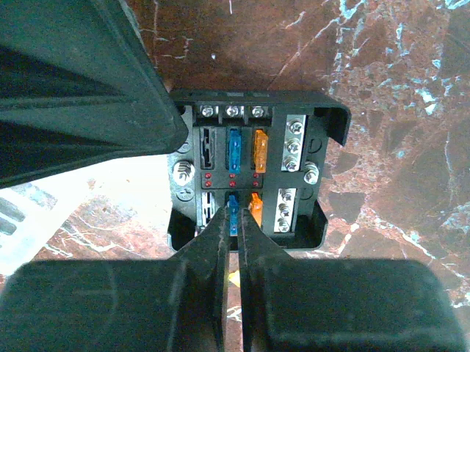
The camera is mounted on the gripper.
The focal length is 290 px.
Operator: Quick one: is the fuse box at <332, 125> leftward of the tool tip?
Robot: No.
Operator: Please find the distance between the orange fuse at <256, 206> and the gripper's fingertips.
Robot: Around 16 mm.
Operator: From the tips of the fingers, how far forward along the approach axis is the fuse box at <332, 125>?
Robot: Around 29 mm.
